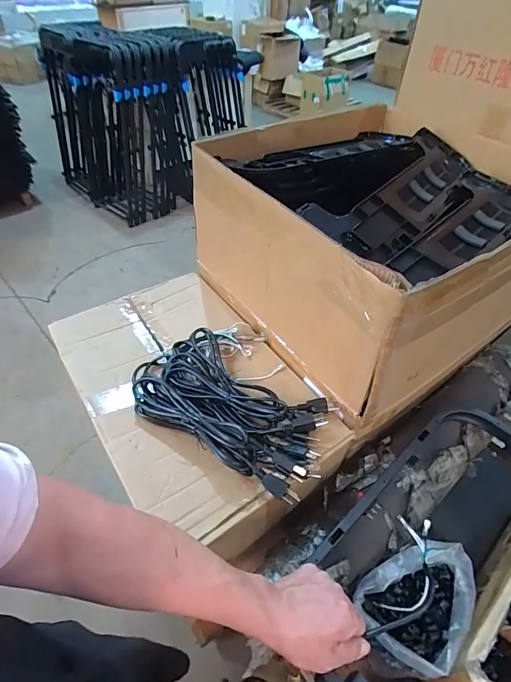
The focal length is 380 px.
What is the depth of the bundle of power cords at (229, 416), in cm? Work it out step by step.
Edges: (136, 368), (319, 477)
Actual span: about 36.9 cm
Span in the image = sqrt((319 - 136)^2 + (477 - 368)^2) = 213 px
Distance = focal length * actual span / span in the image = 380 * 36.9 / 213 = 65.8 cm
